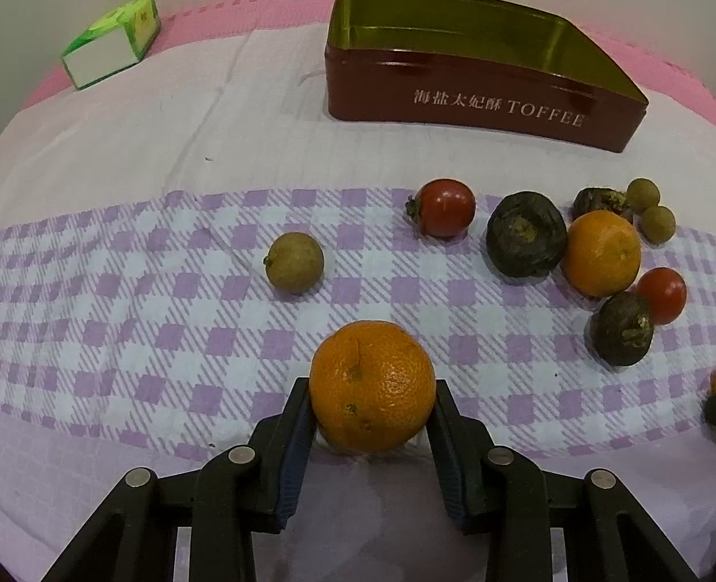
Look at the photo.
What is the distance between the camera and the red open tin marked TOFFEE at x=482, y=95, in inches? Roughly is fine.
7 in
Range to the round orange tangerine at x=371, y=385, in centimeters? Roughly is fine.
10 cm
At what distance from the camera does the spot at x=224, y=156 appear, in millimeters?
195 mm
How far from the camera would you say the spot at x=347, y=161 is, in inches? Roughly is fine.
8 in
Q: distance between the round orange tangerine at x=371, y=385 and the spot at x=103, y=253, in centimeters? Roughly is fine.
17 cm
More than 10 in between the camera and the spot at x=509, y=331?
Nope
